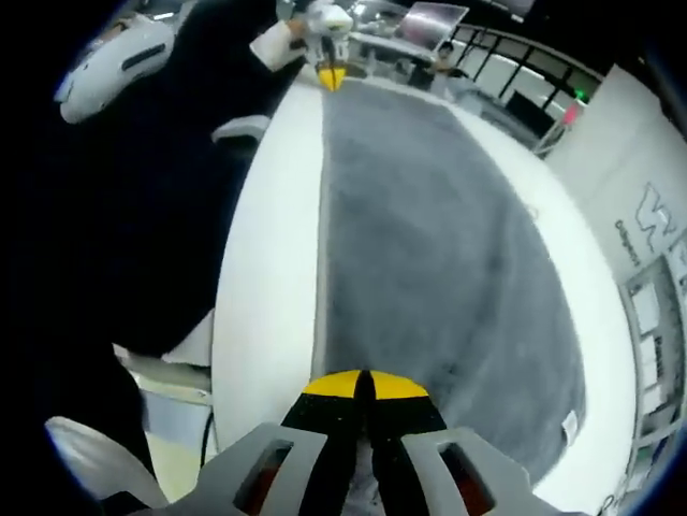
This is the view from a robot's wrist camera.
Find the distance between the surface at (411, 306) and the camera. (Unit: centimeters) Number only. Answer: 14.4
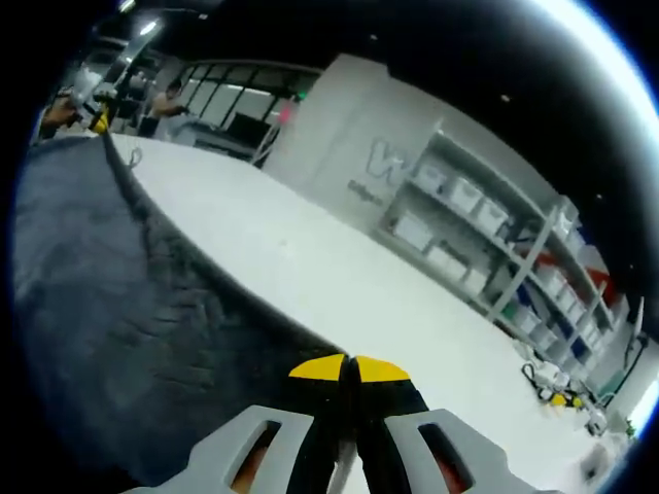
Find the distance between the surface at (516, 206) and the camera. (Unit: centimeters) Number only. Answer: 181.9
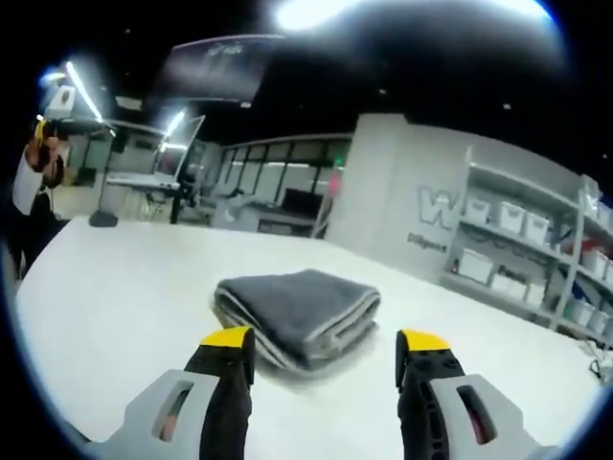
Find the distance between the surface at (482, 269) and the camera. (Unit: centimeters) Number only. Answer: 157.3
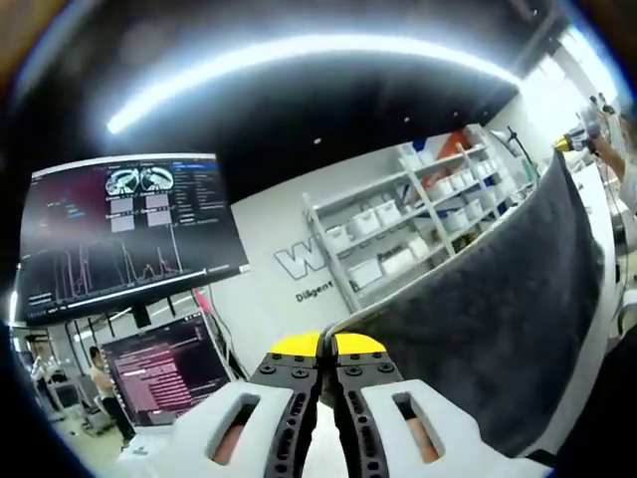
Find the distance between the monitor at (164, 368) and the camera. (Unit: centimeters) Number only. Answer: 26.7
